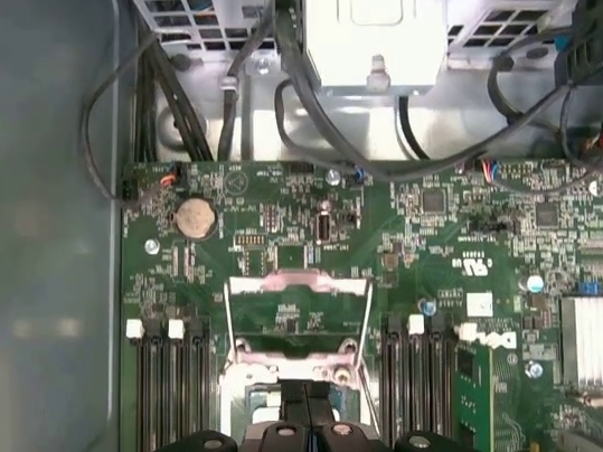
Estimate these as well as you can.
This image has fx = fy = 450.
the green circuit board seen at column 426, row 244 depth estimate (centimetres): 23.2
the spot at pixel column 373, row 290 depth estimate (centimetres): 22.9
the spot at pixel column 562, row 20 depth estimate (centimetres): 21.5
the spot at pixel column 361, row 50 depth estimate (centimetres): 15.3
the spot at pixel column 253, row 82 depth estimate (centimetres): 24.9
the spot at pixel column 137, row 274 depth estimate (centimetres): 22.7
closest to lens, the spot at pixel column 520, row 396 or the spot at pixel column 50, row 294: spot at pixel column 50, row 294
